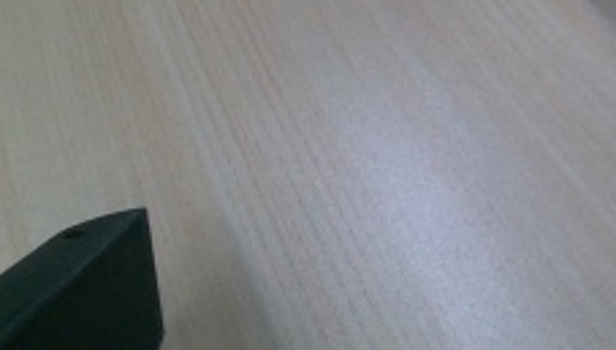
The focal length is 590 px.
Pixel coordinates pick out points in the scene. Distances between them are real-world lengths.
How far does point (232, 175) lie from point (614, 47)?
0.11 meters

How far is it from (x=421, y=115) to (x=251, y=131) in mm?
44

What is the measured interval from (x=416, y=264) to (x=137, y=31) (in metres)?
0.10

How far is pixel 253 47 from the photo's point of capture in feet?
0.54

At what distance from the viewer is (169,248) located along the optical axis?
139 mm

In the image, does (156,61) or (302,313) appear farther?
(156,61)

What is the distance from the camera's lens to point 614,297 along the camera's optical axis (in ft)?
0.40

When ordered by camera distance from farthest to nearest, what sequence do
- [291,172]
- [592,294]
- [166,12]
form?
1. [166,12]
2. [291,172]
3. [592,294]

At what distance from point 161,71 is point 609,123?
0.387 feet

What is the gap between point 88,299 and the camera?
0.252 feet

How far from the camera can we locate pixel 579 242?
129 millimetres

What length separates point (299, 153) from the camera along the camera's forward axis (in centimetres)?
14.8

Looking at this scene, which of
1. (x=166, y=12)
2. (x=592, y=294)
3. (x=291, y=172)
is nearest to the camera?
(x=592, y=294)

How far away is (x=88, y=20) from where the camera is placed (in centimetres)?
17.4

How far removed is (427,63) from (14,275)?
0.12 meters

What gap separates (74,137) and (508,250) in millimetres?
110

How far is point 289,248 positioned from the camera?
0.14 meters

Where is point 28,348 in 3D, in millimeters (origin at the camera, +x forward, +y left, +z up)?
(65, 29, -18)

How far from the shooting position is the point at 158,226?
14.2 cm

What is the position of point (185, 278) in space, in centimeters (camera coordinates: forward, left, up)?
(13.5, 2.7, -2.3)

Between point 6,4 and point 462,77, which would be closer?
point 462,77

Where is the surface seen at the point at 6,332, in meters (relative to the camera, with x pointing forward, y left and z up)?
(0.063, 0.030, -0.016)
